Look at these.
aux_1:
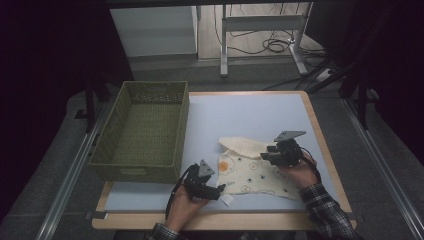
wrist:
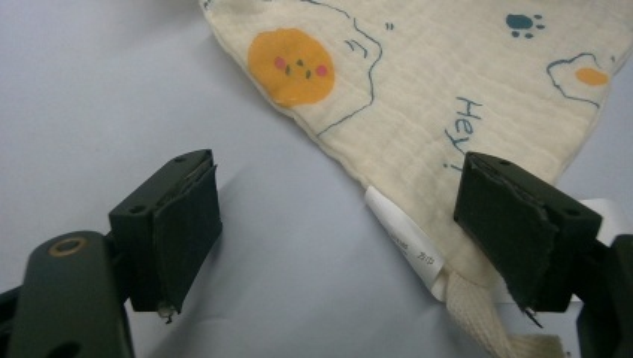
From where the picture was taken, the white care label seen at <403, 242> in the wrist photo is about 9.9cm away.
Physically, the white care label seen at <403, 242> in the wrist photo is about 3.7cm in length.
